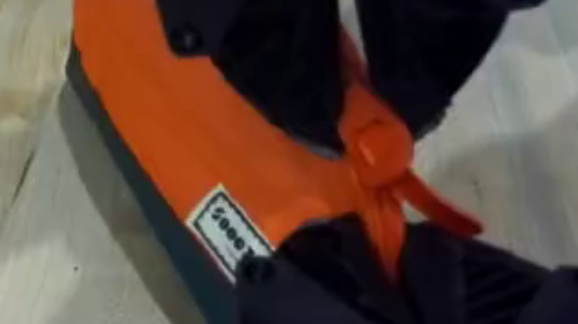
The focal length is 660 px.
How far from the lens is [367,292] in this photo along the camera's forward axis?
0.165m

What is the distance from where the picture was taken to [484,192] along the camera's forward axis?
32.5 cm

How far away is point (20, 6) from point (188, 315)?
22.1 cm

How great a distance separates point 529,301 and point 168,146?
137 millimetres

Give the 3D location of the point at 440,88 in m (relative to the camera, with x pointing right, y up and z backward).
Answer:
(0.038, 0.019, -0.176)

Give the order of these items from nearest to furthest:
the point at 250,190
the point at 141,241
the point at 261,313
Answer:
the point at 261,313 → the point at 250,190 → the point at 141,241

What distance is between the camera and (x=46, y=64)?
13.40 inches

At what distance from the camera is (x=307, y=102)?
183 millimetres

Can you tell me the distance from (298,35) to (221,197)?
3.17 inches

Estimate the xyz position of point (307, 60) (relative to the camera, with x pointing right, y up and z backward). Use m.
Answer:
(0.004, 0.026, -0.174)

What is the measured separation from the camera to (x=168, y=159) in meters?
0.250

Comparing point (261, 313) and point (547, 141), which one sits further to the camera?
point (547, 141)

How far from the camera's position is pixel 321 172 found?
205 mm

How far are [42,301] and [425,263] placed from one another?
15.3 cm

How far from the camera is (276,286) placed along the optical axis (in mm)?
155

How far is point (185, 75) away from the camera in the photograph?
240 millimetres

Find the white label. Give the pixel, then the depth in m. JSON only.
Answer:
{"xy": [228, 233], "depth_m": 0.229}

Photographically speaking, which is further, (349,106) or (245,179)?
(245,179)
